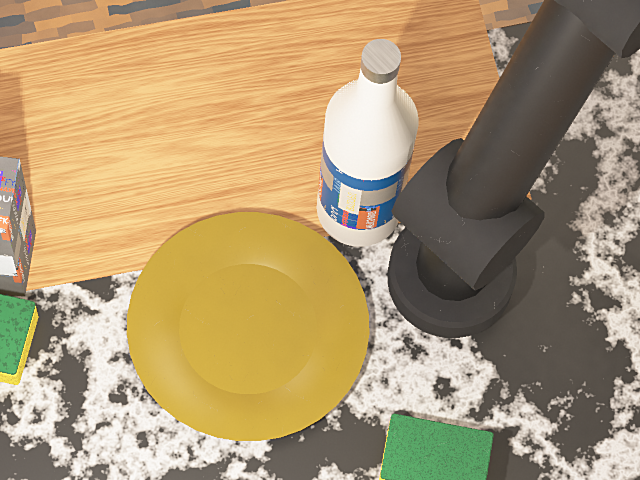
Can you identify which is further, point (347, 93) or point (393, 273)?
point (393, 273)

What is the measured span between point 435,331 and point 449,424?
0.091 meters

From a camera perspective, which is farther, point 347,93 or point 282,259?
point 282,259

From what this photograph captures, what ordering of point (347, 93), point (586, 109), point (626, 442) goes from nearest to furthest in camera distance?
point (347, 93) → point (626, 442) → point (586, 109)

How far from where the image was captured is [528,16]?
2705mm

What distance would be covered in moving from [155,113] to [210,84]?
5.8 centimetres

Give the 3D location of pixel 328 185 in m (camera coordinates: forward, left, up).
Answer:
(1.776, -0.007, 0.046)

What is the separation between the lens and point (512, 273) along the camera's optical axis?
71.72 inches

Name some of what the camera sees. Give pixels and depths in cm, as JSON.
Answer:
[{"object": "bottle", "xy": [366, 150], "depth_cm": 168.1}]

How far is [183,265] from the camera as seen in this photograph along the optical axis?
6.030 feet

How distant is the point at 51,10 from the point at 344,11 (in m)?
0.823

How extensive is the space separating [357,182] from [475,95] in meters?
0.237

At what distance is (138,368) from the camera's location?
5.897 feet

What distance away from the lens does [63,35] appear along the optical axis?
266.9 cm

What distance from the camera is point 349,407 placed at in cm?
180.8

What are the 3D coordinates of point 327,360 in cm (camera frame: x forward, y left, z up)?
(181.2, -0.6, -10.4)

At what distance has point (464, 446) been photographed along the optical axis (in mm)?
1766

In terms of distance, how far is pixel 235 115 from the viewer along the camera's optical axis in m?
1.905
